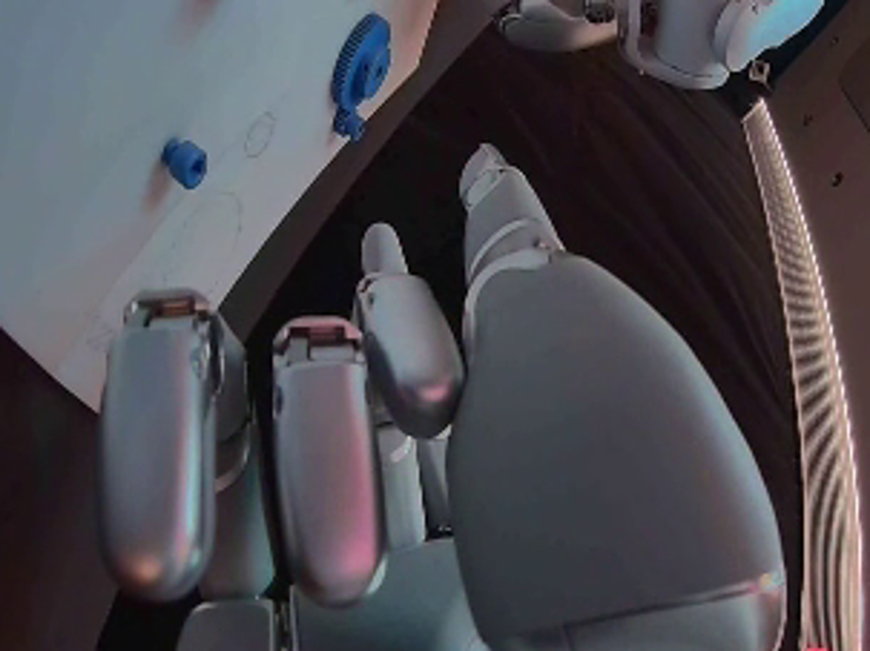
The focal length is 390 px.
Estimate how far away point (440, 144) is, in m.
0.771
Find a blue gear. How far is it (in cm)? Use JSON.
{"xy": [360, 67], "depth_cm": 23.8}
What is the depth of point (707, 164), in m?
1.665
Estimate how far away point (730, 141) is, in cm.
216.1
